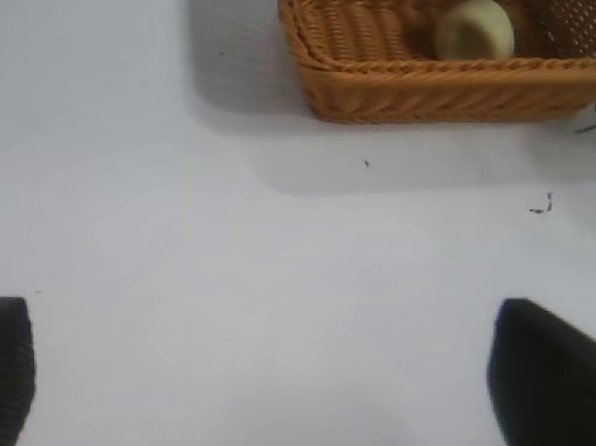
depth to point <129, 14>: 47 centimeters
depth to point <591, 283>: 40 centimeters
depth to point <414, 87>: 38 centimeters
